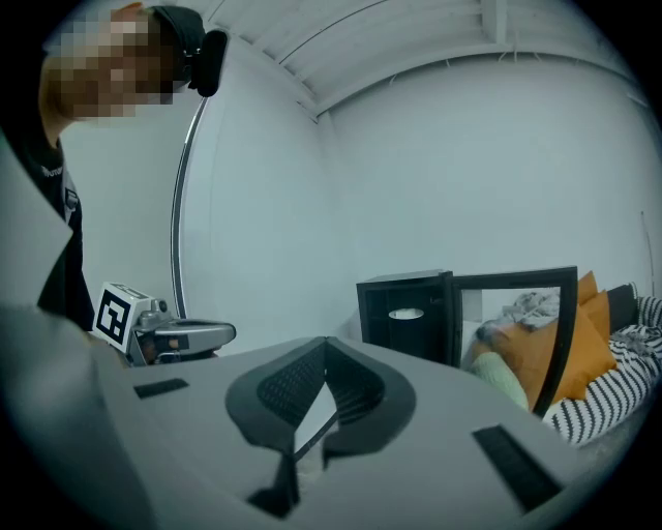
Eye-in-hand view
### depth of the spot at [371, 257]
Maybe 44.7 inches.

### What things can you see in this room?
A person wearing dark clothes and headgear, a device with a square black-and-white marker, a black cabinet with an open glass door, orange cushions and striped fabric.

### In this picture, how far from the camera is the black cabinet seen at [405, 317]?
24.2 inches.

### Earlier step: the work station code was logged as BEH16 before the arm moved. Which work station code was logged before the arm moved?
BEH16

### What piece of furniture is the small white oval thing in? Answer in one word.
Cabinet

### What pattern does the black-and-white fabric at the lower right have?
Black and white stripes

